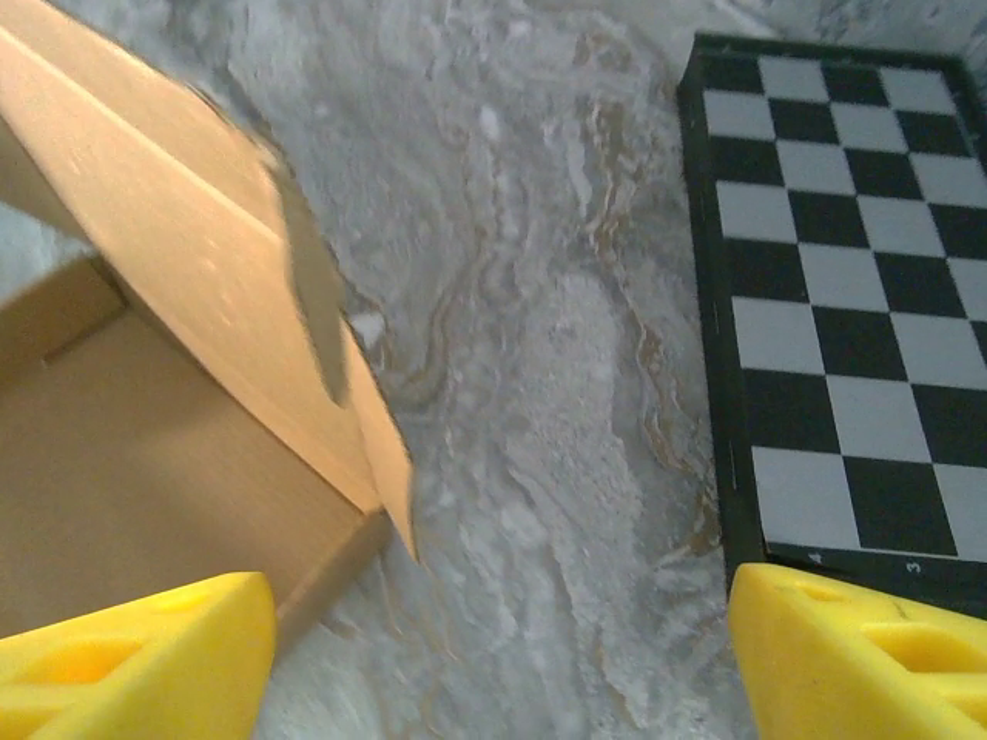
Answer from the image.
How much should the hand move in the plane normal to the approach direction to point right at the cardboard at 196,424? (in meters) left 0.146, down 0.076
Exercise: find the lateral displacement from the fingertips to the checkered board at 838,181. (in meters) right 0.195
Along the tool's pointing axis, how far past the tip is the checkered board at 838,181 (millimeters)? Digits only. 284
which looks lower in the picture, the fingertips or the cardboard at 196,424 the fingertips
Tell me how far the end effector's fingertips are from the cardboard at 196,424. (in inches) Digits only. 9.7
